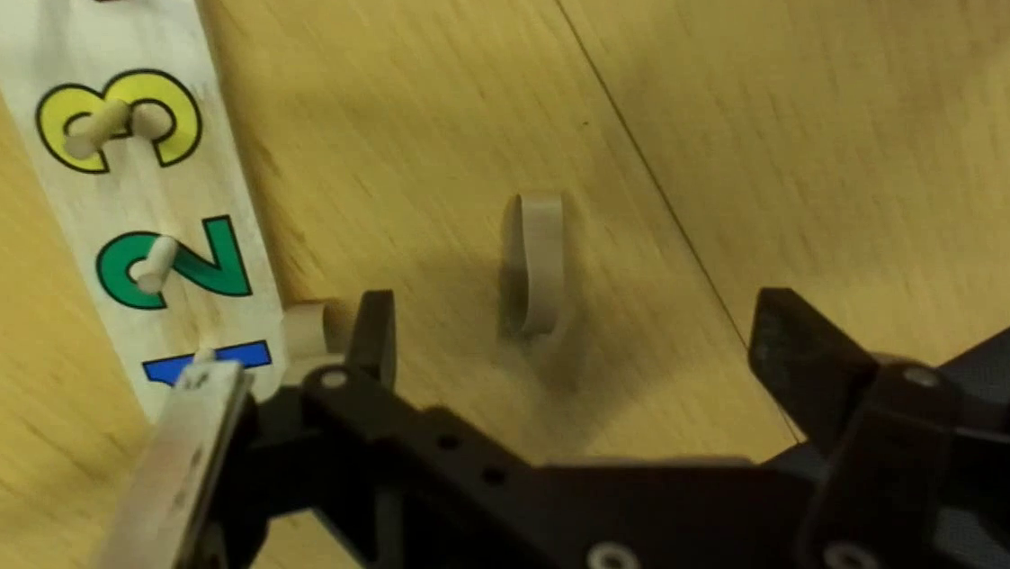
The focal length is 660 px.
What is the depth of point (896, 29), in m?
0.208
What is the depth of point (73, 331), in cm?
21.3
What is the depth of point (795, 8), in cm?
19.9
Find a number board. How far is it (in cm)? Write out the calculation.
Position in the image: (196, 165)
Edges: (40, 184), (224, 102)
Apparent span = sqrt((224 - 40)**2 + (184 - 102)**2) = 201 px
Actual span ~ 5.5 cm
Depth = focal length * actual span / apparent span = 660 * 5.5 / 201 = 18.1 cm
